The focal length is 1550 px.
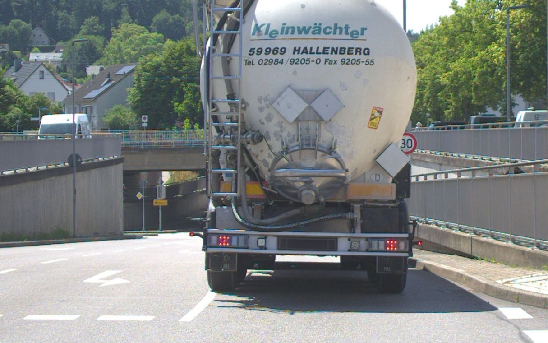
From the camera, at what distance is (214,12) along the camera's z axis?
17.2 meters

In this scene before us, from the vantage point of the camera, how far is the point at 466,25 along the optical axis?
69419 millimetres

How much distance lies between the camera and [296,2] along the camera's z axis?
56.5 ft

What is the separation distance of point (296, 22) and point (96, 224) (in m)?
54.0

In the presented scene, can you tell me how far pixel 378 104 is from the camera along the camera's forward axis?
673 inches

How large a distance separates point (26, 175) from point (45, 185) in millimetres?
4570

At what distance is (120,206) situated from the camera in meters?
79.6

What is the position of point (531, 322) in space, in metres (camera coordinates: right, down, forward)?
(2.59, 1.50, 15.51)

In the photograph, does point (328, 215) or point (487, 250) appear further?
point (487, 250)

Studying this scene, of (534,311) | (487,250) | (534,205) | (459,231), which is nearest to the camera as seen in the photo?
(534,311)

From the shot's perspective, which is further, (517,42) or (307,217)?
(517,42)

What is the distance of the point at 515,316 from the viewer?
16.2 metres

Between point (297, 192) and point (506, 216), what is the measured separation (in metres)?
10.8

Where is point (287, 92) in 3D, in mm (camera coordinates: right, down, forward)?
(142, -861, 16987)

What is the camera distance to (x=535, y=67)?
54.8 meters

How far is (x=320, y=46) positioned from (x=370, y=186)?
1.75m

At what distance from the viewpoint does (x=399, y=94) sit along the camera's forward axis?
17206 mm

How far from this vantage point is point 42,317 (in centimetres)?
1572

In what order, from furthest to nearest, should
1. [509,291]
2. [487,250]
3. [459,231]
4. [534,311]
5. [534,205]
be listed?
[459,231]
[487,250]
[534,205]
[509,291]
[534,311]

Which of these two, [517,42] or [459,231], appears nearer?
[459,231]

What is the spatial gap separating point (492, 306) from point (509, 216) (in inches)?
378

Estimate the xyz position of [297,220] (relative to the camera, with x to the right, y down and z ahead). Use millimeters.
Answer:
(260, 536, 17128)

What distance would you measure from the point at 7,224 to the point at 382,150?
32477 mm
